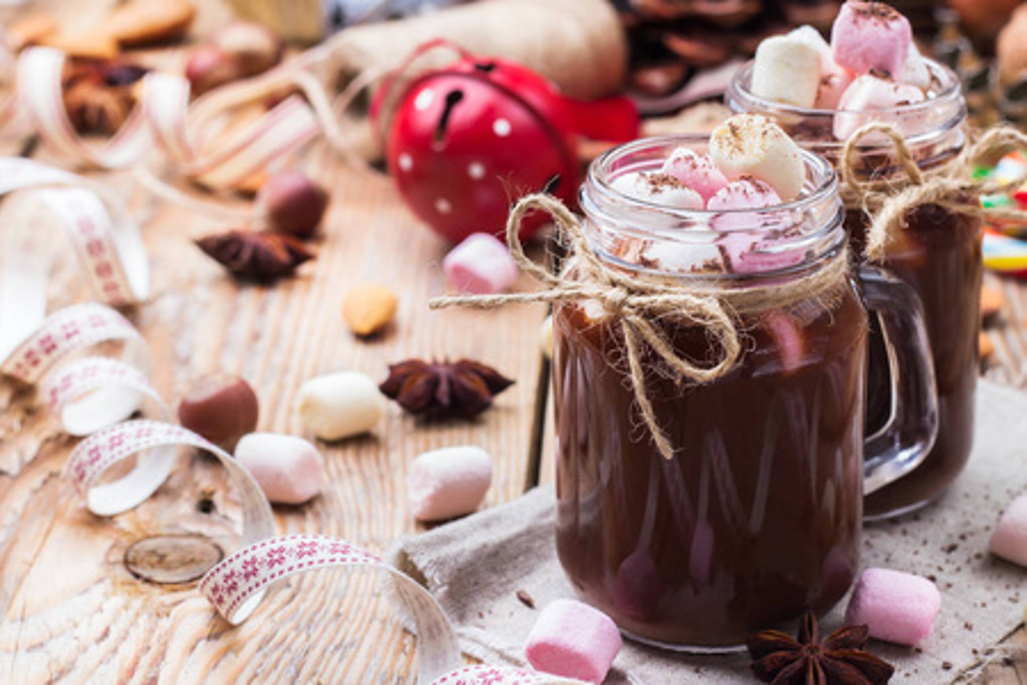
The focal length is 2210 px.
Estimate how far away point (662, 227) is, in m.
0.503
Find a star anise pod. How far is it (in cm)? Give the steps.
Pixel: (443, 387)
Opposite edges: (379, 387), (512, 384)
Size in pixels = sqrt((512 - 379)^2 + (387 - 384)^2) = 133 px
Real size ≈ 4.0 cm
Depth = focal length * real size / size in pixels = 2210 * 4.0 / 133 = 66.5 cm
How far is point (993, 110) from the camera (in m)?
0.835
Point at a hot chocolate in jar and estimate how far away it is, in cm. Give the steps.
Pixel: (717, 384)
Opposite edges: (713, 649), (731, 119)
Size in pixels = sqrt((731 - 713)^2 + (649 - 119)^2) = 530 px
Real size ≈ 12.4 cm
Depth = focal length * real size / size in pixels = 2210 * 12.4 / 530 = 51.7 cm
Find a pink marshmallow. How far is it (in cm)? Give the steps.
Pixel: (893, 606)
Opposite edges: (850, 599), (936, 613)
Size in pixels = sqrt((936 - 850)^2 + (613 - 599)^2) = 87 px
Real size ≈ 2.2 cm
Depth = focal length * real size / size in pixels = 2210 * 2.2 / 87 = 55.9 cm
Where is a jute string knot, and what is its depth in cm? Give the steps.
Pixel: (649, 304)
Opposite edges: (434, 300), (827, 304)
Size in pixels = sqrt((827 - 434)^2 + (304 - 300)^2) = 393 px
Real size ≈ 8.9 cm
Depth = focal length * real size / size in pixels = 2210 * 8.9 / 393 = 50.0 cm
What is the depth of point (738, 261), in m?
0.500
